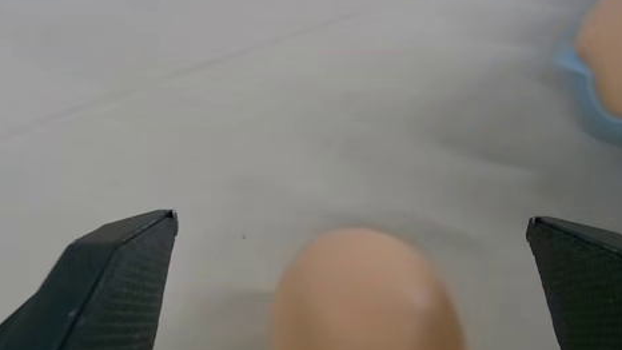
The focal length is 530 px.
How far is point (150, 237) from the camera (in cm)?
8.7
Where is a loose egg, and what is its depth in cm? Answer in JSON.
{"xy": [369, 343], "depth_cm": 9.3}
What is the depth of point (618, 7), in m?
0.170
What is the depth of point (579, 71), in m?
0.180
